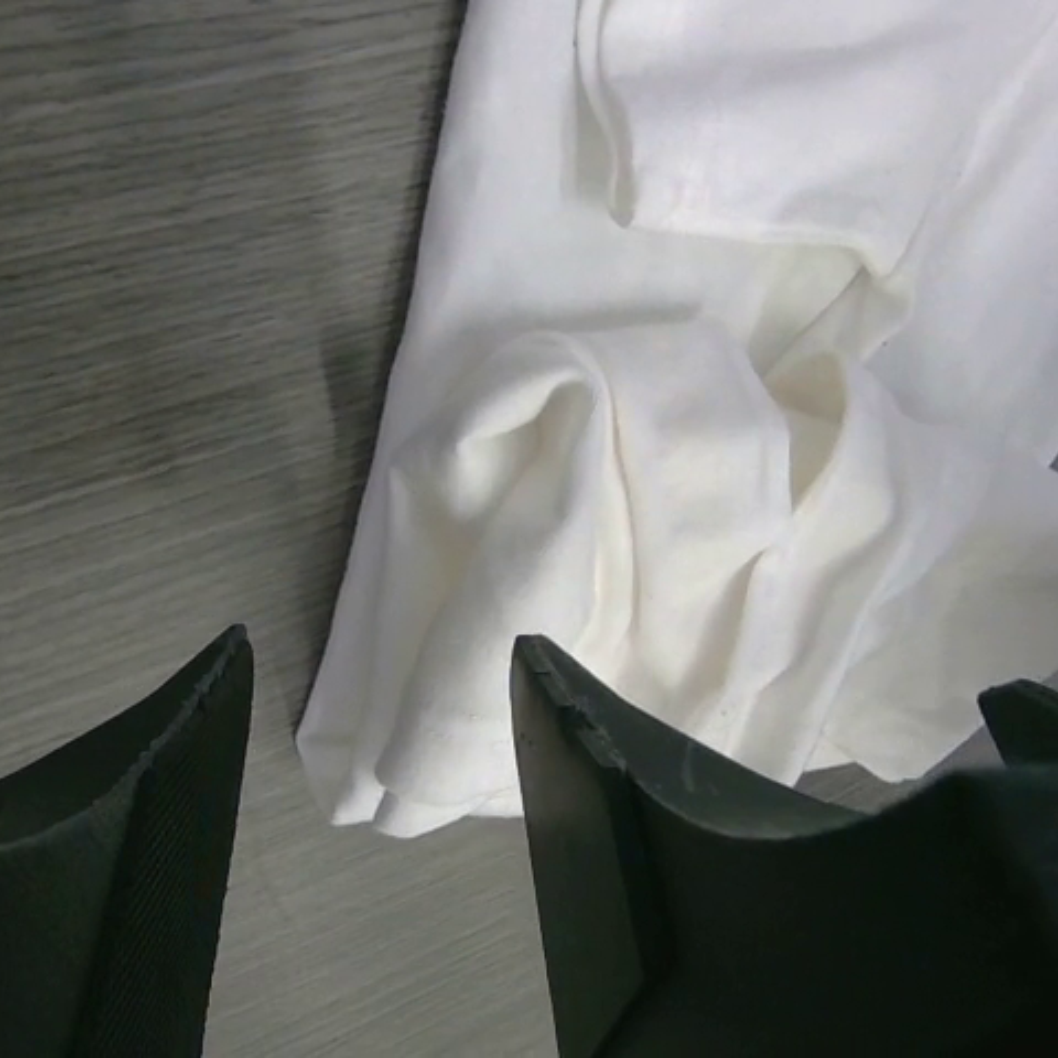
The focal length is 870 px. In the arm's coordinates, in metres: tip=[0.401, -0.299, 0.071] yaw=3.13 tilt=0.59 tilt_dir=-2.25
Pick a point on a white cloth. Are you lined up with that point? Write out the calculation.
White cloth: at (726, 369)
Going straight down, the gripper lands at: (302, 527)
Offset right in the image ≈ 0.087 m
Offset up in the image ≈ 0.034 m
Image right, in the arm's axes = (cos(yaw), sin(yaw)) = (cos(3.13), sin(3.13)) = (-1.000, 0.012)
Image up, in the arm's axes = (-sin(yaw), cos(yaw)) = (-0.012, -1.000)
Move = offset right × image right + offset up × image up = 0.087 × (-1.000, 0.012) + 0.034 × (-0.012, -1.000) = (-0.087, -0.033) m
Goal = tip + move = (0.401, -0.299) + (-0.087, -0.033) = (0.314, -0.332) m
Distance to move = √((-0.087)² + (-0.033)²) = 0.093 m
Lined up (within 0.02 m)? 0.093 ≥ 0.02, so no
